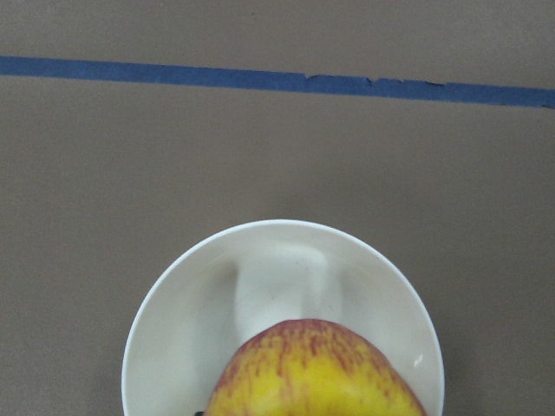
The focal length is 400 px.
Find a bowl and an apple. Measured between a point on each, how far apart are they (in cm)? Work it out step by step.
Bowl: pixel (257, 275), depth ≈ 18.2 cm
Apple: pixel (305, 367), depth ≈ 13.3 cm
Offset across the image ≈ 2.9 cm
Depth offset = 18.2 − 13.3 = 4.9 cm
Straight-line distance = √(offset across the image² + depth offset²) = √(2.9² + 4.9²) = 5.7 cm
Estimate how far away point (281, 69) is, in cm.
19.8
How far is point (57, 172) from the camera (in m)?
0.20
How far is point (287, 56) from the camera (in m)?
0.20
